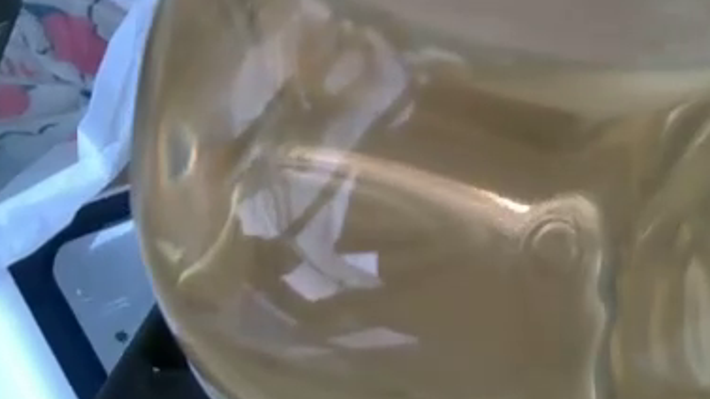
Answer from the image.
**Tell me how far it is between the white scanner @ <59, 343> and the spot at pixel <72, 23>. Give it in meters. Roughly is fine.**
0.22

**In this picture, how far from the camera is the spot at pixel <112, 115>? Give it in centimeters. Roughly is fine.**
19

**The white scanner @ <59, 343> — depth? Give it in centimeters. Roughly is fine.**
20

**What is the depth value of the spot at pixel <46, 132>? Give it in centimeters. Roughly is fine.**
29

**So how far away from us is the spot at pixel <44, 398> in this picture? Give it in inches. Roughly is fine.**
7

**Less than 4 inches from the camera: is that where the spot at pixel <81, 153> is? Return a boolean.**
false

